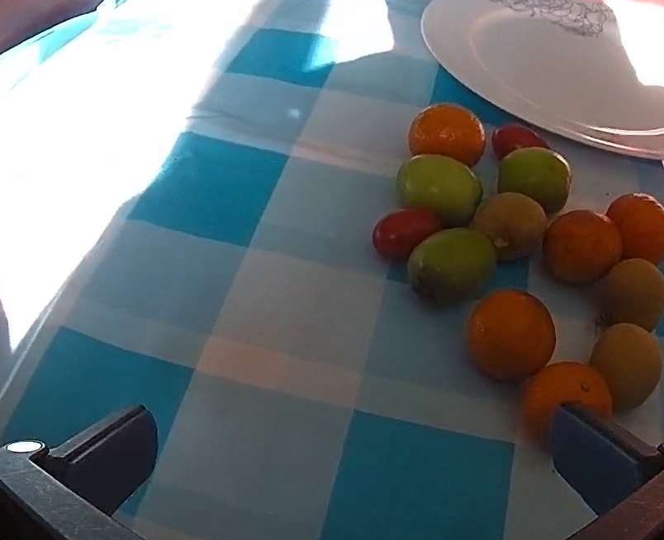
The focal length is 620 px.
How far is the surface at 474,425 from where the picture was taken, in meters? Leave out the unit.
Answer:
0.200
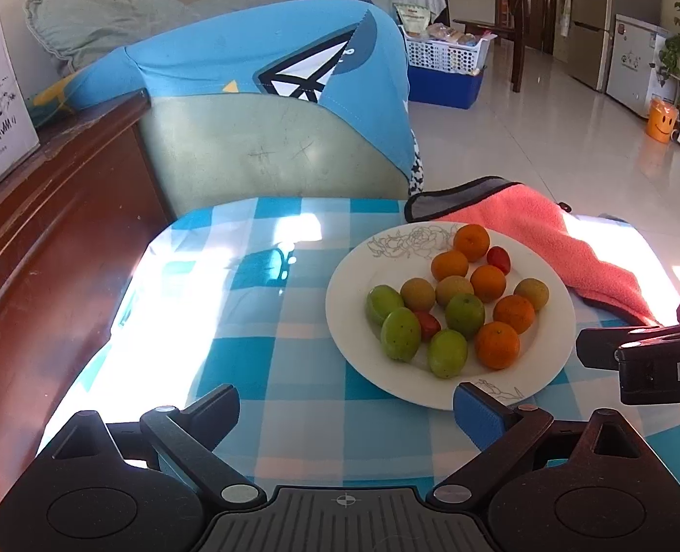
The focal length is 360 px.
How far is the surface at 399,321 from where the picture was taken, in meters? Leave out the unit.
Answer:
0.239
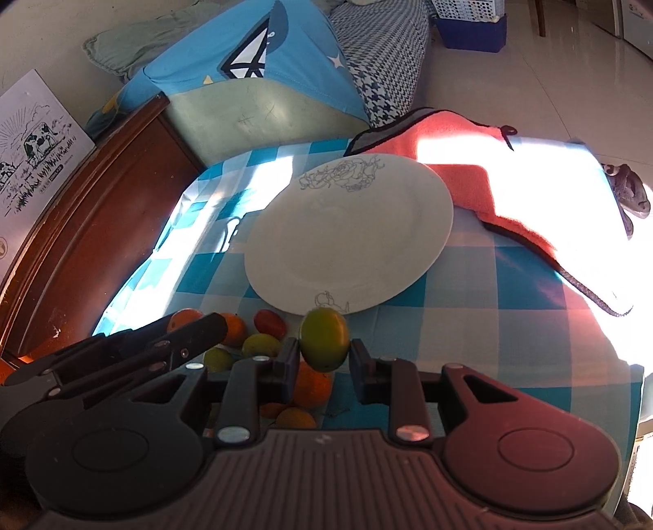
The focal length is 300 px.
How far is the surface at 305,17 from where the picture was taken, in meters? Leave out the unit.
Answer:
0.269
